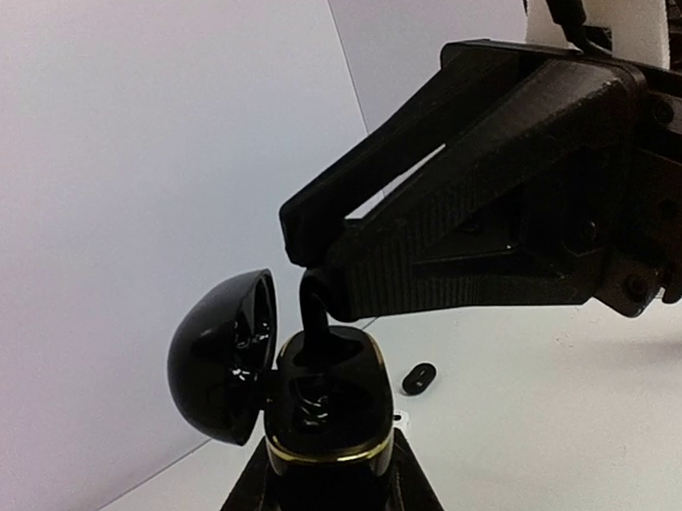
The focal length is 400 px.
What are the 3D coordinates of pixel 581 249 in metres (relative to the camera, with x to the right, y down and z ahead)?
(0.063, -0.001, 0.093)

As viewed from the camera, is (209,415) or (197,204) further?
(197,204)

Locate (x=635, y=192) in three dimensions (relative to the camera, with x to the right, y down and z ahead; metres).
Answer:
(0.077, -0.016, 0.085)

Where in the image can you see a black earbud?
[314,308]

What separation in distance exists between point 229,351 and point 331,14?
97.8 centimetres

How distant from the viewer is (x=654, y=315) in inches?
21.33

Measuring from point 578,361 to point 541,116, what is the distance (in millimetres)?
585

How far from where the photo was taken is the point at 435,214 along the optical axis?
7.5 centimetres

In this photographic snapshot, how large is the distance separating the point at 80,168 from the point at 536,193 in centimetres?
57.4

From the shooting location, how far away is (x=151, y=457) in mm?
540

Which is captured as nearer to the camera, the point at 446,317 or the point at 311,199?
the point at 311,199

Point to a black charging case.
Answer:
[327, 406]

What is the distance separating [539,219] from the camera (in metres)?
0.098

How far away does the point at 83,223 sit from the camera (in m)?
0.483

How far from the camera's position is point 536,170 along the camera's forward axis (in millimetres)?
75

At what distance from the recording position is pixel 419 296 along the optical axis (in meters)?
0.084

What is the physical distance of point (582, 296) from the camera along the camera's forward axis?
3.92 inches

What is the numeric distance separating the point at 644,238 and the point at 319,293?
8.8cm

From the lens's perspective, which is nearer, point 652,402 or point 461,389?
point 652,402
